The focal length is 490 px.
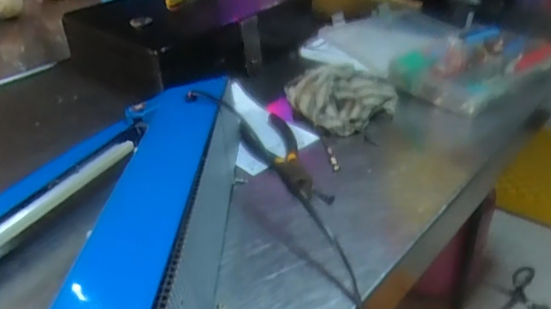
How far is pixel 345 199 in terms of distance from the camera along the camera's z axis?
0.430 meters

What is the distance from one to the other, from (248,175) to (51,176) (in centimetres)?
17.7

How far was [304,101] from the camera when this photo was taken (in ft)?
1.826

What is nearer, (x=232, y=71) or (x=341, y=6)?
(x=232, y=71)

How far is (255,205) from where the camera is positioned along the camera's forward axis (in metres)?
0.442

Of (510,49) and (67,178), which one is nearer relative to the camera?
(67,178)

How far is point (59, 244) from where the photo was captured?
0.412 meters

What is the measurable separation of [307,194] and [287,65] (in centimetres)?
33.4

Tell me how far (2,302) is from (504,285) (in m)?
1.217

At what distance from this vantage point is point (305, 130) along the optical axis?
0.540m

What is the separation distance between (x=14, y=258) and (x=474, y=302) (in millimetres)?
1113

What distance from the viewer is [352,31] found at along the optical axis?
71.2 centimetres

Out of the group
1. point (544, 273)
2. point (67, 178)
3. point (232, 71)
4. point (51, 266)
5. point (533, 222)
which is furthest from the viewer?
point (533, 222)

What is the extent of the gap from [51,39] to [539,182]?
1450mm

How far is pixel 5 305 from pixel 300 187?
9.87 inches

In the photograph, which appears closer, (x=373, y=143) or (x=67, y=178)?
(x=67, y=178)

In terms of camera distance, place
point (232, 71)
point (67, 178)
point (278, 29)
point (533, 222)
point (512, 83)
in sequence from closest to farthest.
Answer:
point (67, 178) → point (512, 83) → point (232, 71) → point (278, 29) → point (533, 222)

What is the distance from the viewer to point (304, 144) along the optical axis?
51.8 centimetres

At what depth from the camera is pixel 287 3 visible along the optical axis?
28.09 inches

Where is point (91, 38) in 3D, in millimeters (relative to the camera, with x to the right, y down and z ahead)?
(-242, -152, 644)

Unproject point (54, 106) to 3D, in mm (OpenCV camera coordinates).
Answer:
(-278, -60, 616)

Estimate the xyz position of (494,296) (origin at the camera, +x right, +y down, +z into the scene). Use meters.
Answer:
(0.556, 0.361, 1.225)

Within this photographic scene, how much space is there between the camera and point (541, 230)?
141.9 cm
